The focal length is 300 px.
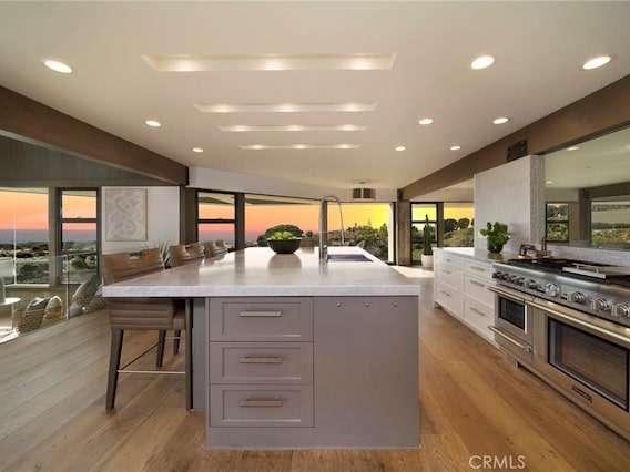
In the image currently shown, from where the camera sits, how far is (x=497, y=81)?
223 centimetres

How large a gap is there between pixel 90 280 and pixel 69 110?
2878mm

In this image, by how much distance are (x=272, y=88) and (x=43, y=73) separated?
1.61 meters

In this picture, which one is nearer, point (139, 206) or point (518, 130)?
point (518, 130)

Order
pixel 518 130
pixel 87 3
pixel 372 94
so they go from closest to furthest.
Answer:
1. pixel 87 3
2. pixel 372 94
3. pixel 518 130

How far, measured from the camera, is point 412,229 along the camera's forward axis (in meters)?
9.11

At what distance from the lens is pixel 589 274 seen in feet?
5.83

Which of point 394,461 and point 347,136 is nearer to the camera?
point 394,461

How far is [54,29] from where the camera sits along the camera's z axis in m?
1.66

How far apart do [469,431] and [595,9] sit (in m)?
2.35

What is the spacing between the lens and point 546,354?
2.12m

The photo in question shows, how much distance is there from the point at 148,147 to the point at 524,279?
4.70 meters

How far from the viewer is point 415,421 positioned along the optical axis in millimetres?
1533

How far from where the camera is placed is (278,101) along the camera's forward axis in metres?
2.63

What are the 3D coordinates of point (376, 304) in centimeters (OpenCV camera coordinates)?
(32, 35, 151)

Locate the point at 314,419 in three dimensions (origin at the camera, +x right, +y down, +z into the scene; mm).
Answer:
(-1, 960, 1550)

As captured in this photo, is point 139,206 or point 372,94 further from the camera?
point 139,206

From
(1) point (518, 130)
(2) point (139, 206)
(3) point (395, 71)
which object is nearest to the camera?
(3) point (395, 71)

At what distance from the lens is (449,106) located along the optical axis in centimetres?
273

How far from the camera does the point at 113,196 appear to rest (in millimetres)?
5613

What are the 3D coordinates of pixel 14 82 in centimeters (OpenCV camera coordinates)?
(-225, -115, 225)

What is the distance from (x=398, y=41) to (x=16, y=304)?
4944 mm

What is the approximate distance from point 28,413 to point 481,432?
284 cm
